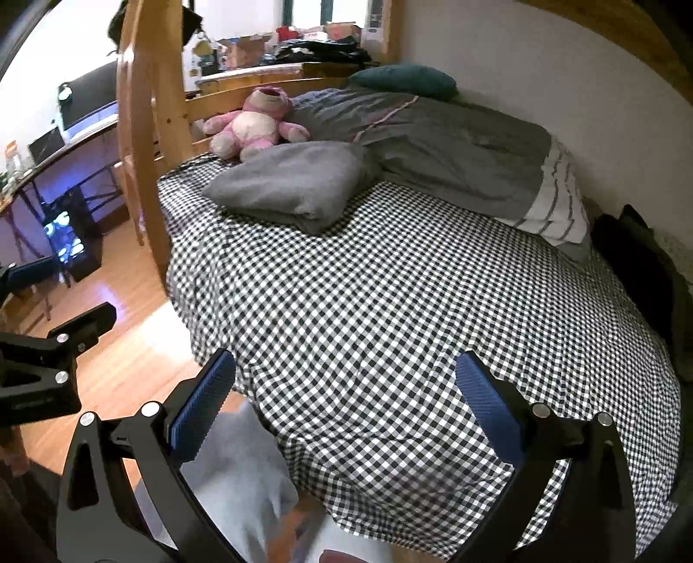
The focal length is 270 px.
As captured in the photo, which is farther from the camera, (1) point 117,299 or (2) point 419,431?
(1) point 117,299

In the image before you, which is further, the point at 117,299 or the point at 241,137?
the point at 117,299

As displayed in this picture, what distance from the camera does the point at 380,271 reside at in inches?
16.93

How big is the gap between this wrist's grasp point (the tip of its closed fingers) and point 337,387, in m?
0.23

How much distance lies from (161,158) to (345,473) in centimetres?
87.7

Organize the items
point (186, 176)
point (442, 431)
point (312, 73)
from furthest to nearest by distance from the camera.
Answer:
point (312, 73) → point (186, 176) → point (442, 431)

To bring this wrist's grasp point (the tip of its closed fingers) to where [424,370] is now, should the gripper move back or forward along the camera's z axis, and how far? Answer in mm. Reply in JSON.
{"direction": "forward", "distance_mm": 199}

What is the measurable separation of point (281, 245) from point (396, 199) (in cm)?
29.5

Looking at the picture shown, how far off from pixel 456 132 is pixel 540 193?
1.027ft

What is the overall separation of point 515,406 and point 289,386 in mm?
325

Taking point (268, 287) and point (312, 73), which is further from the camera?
point (312, 73)

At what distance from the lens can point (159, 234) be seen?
429mm

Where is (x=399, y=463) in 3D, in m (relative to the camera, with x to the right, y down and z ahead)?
(0.066, 0.233, 0.280)

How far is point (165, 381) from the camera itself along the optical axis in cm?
72.1

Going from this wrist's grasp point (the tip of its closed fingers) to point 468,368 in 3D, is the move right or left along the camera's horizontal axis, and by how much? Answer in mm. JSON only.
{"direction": "right", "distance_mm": 52}

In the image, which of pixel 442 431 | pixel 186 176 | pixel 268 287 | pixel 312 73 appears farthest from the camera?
pixel 312 73

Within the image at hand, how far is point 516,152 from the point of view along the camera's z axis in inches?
25.40

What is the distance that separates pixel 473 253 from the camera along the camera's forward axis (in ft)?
1.58

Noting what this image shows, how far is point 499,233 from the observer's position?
1.773 ft

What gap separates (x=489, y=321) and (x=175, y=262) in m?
0.57

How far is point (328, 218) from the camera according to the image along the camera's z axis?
1.499 feet

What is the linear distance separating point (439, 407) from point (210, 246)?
17.98 inches

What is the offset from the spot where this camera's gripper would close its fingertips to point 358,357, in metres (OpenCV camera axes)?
(0.014, 0.064, 0.216)

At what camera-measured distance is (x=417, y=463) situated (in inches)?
10.79

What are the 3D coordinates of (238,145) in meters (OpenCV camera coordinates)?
(-0.317, -0.395, 0.663)

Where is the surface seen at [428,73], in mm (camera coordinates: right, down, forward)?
(320, -820, 790)

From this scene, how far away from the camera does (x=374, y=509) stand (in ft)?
0.88
